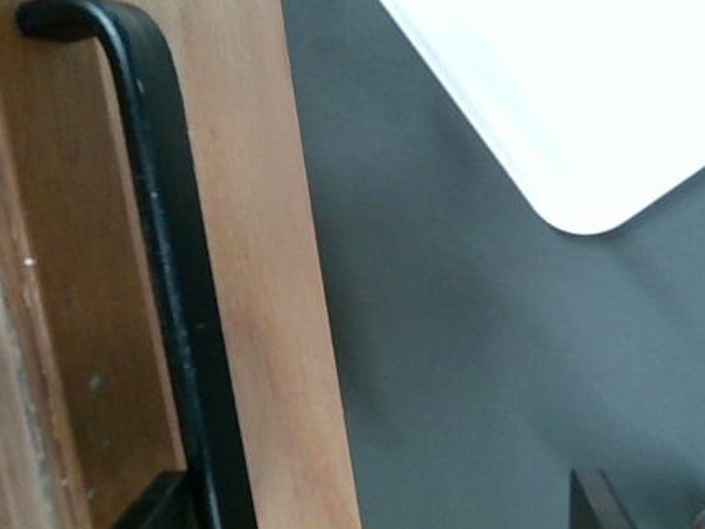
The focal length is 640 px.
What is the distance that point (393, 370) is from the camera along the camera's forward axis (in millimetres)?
432

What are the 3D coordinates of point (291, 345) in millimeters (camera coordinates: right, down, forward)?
(-21, 28, 225)

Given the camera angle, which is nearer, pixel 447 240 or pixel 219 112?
pixel 219 112

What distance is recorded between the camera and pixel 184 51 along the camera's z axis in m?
0.193

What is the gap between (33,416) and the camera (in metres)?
0.142

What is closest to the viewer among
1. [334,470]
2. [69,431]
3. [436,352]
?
[69,431]

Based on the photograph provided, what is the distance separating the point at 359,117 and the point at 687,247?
0.696ft

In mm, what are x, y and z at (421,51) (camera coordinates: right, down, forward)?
(42, -127, 374)

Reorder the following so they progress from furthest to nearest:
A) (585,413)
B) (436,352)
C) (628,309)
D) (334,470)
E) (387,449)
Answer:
1. (387,449)
2. (436,352)
3. (585,413)
4. (628,309)
5. (334,470)

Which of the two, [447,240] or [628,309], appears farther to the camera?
[447,240]

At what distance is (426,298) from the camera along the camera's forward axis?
0.408 metres

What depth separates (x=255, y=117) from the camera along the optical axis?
0.223 meters

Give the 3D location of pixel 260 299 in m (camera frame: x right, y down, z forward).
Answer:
(-0.030, 0.012, 0.212)

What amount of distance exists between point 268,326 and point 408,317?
8.45 inches

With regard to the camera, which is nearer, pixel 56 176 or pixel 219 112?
pixel 56 176

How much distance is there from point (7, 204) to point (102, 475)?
6.3 cm

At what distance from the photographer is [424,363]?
418 mm

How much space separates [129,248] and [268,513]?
93 mm

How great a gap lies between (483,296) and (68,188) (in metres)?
0.282

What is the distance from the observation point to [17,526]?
142 millimetres

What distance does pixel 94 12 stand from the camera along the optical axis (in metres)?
0.135

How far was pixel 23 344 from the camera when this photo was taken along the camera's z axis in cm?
14.0

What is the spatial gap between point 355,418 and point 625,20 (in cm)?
30.8
